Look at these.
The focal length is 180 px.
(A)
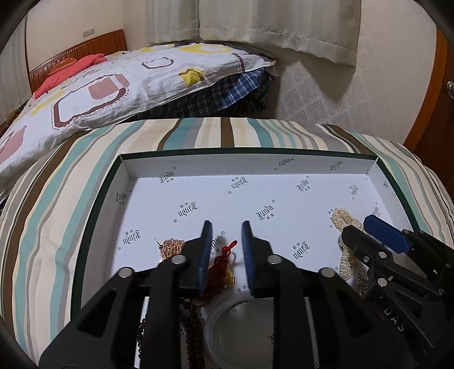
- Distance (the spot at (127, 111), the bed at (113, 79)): 175 mm
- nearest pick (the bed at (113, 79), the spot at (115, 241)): the spot at (115, 241)
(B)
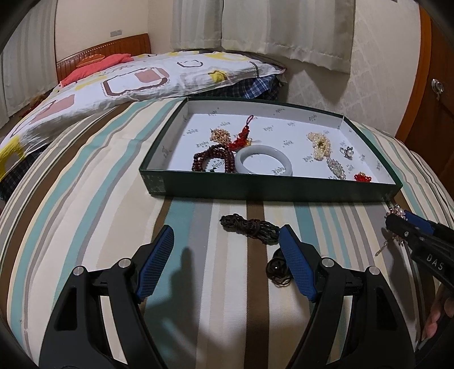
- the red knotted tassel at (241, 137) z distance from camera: 226 mm
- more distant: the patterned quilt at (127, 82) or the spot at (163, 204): the patterned quilt at (127, 82)
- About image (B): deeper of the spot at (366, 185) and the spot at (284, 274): the spot at (366, 185)
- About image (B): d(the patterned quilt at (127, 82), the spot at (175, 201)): 584 mm
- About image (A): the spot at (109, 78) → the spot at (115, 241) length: 554 mm
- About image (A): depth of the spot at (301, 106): 743 mm
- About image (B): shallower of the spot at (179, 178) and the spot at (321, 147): the spot at (179, 178)
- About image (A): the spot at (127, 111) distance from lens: 378 mm
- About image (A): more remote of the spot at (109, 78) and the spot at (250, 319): the spot at (109, 78)
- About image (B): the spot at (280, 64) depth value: 804 mm
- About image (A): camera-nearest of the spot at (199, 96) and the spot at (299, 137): the spot at (299, 137)
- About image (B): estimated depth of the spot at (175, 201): 164 mm
